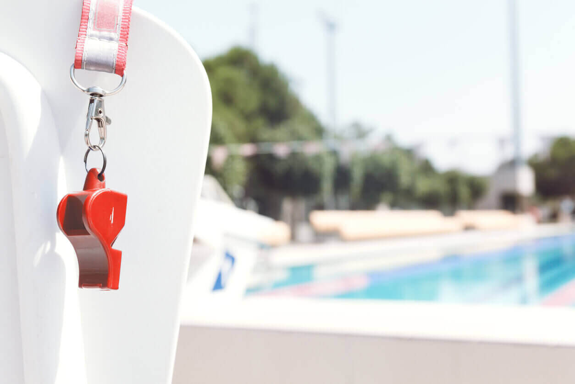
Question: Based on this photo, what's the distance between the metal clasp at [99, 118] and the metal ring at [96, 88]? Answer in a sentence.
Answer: I'd say 0.015 m.

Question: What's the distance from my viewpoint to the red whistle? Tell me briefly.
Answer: Looks like 0.334 m.

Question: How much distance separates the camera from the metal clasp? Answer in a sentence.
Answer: I'd say 0.352 m.

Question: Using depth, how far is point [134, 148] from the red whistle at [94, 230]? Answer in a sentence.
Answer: They're about 0.055 m apart.

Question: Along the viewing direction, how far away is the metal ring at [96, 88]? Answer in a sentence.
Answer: Its depth is about 0.355 m.

